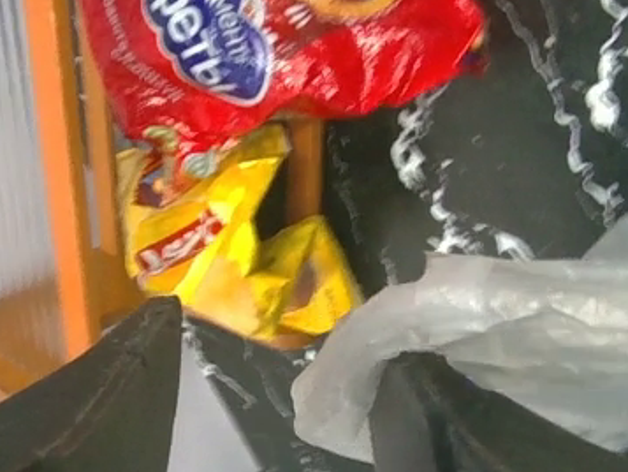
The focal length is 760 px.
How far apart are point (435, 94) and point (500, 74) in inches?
1.43

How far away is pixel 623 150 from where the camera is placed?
0.355m

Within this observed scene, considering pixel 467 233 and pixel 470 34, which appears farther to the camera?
pixel 467 233

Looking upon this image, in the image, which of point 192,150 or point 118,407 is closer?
point 118,407

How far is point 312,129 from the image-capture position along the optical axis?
419 mm

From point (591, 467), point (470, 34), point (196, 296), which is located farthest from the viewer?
point (196, 296)

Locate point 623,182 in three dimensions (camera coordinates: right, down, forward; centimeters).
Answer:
(14.5, -2.5, 36.1)

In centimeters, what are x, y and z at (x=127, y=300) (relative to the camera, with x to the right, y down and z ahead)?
(-11.0, 3.8, 44.6)

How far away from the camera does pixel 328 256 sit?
437mm

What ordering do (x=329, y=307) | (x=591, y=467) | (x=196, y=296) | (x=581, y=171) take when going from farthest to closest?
(x=329, y=307), (x=196, y=296), (x=581, y=171), (x=591, y=467)

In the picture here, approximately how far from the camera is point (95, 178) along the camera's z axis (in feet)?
1.389

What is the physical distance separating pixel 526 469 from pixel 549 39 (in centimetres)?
31.9

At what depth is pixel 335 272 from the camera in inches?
17.42

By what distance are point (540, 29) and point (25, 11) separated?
230 millimetres

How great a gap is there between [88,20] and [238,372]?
0.289 meters

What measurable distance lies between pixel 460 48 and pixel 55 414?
0.245m

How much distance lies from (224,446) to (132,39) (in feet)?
1.186

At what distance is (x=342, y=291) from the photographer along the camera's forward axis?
449 mm

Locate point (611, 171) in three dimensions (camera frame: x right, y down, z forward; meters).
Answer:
(0.139, -0.030, 0.362)

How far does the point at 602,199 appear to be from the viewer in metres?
0.370

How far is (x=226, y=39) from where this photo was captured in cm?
33.7

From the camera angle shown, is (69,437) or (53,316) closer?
(69,437)

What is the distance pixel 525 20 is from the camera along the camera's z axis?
1.176 feet
